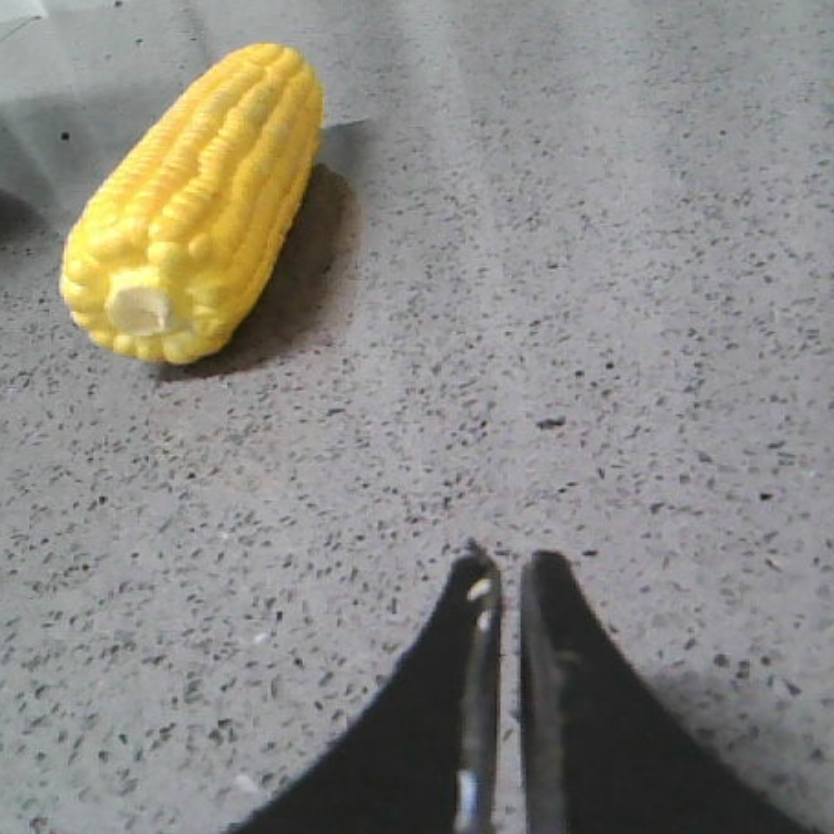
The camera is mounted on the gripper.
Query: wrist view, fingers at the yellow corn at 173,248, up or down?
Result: up
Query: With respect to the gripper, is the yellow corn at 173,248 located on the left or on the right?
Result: left
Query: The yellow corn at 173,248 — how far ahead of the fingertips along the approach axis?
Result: 0.116 m
